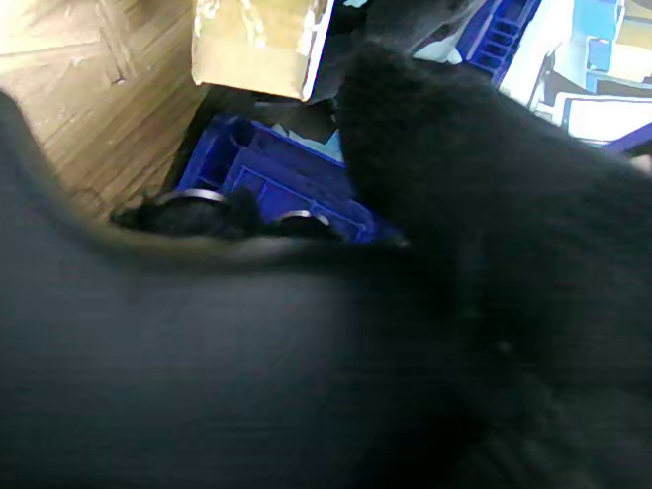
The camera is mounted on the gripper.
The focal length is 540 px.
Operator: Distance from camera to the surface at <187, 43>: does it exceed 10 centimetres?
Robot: Yes.
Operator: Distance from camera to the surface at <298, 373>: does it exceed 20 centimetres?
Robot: No.
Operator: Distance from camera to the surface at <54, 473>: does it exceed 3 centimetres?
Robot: Yes.
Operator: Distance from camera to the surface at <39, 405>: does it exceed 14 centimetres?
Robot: No.
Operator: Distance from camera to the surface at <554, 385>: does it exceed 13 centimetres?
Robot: No.
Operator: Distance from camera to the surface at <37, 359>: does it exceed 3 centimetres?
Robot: Yes.
